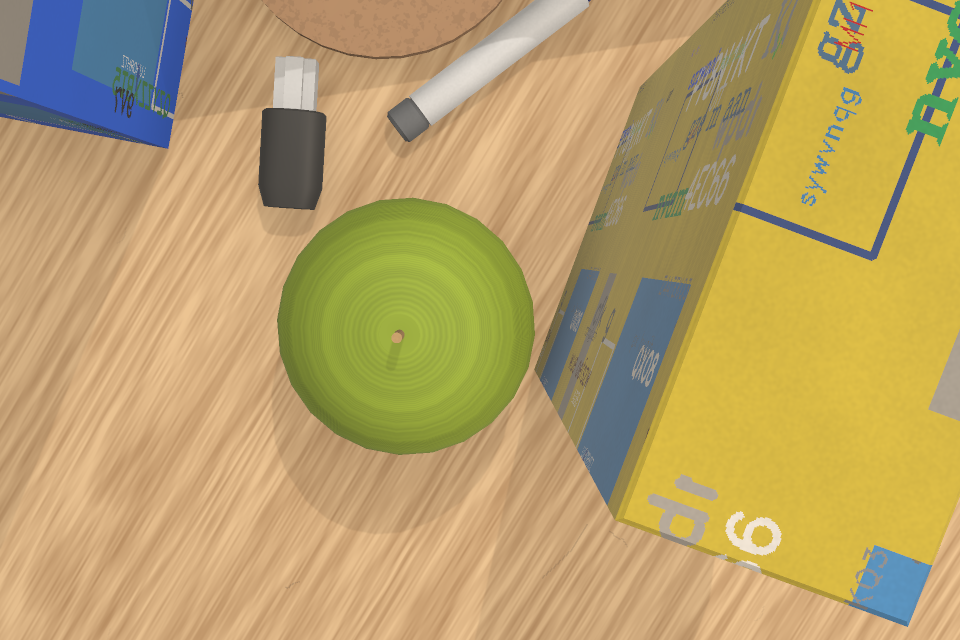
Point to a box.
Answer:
(780, 299)

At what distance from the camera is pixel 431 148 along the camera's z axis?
332 millimetres

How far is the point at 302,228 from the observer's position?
333 millimetres

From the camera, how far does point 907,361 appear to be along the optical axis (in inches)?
5.67

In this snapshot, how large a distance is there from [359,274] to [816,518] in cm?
15.3

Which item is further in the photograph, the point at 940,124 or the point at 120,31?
the point at 120,31

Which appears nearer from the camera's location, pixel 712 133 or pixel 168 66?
pixel 712 133

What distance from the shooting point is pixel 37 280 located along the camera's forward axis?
33.3 cm

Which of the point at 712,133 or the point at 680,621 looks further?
the point at 680,621

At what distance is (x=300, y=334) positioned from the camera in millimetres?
280

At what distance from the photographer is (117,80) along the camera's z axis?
10.87 inches

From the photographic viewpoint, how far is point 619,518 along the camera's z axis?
0.477 ft

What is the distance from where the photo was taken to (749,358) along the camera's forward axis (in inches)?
5.67

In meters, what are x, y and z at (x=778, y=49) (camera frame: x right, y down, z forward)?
(0.041, -0.037, 0.152)

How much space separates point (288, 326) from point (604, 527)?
0.392 feet

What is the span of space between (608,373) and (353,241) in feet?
0.34

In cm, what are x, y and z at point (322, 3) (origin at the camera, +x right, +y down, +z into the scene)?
(-4.6, -9.2, 32.5)
